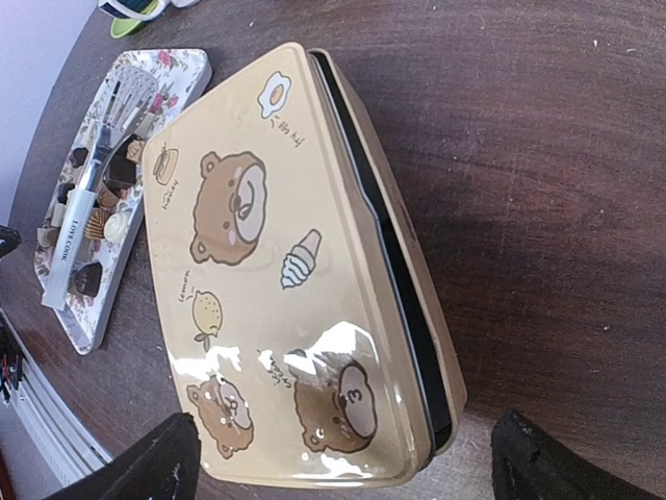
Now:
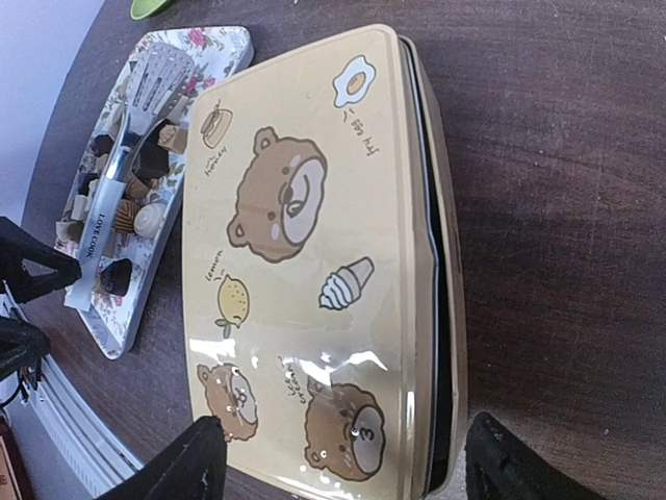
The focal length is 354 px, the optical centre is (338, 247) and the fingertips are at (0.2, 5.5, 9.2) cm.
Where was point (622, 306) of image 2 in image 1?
[534, 304]
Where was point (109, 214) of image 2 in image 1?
[82, 220]
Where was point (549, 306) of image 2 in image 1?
[459, 304]
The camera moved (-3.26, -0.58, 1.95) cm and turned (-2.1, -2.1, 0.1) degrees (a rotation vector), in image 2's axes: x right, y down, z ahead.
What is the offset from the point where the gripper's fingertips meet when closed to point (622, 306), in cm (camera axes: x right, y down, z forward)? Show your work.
Match in image 1: (534, 304)
Lens distortion: too large to triangulate
Estimated depth ≈ 12.3 cm
Right of the camera ≈ 13.0 cm
Down from the camera ≈ 2.7 cm
From the fingertips = (right, down, depth) - fingertips = (13.0, 2.7, 12.3) - (0.2, 5.5, 9.2) = (12.8, -2.8, 3.1) cm
Between the fingers? no
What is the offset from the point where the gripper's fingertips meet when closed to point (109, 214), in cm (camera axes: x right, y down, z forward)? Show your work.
Match in image 1: (82, 220)
Lens distortion: too large to triangulate
Estimated depth ≈ 23.7 cm
Right of the camera ≈ -17.9 cm
Down from the camera ≈ -2.7 cm
From the fingertips = (right, down, depth) - fingertips = (-17.9, -2.7, 23.7) - (0.2, 5.5, 9.2) = (-18.1, -8.2, 14.5) cm
Between the fingers? no
